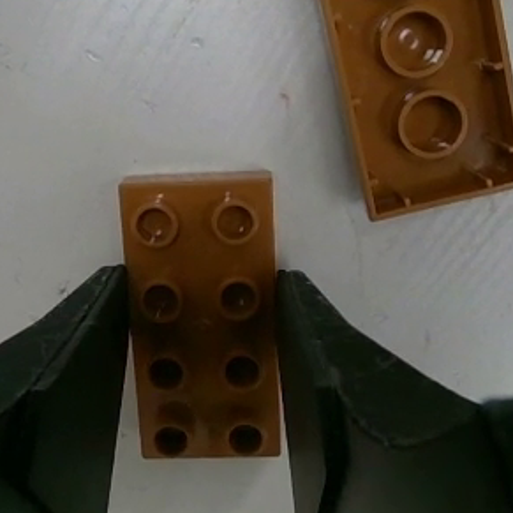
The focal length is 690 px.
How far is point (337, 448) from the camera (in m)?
0.070
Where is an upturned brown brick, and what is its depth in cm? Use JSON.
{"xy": [415, 29], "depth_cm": 12.9}
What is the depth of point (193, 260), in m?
0.143
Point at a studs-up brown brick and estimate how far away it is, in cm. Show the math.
Pixel: (200, 219)
Endpoints: (195, 175), (206, 457)
Span in the image = √((206 − 195)² + (457 − 175)²) = 282 px
True span ≈ 6.3 cm
Depth = focal length × true span / span in the image = 690 × 6.3 / 282 = 15.4 cm
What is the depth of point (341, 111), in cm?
14.2
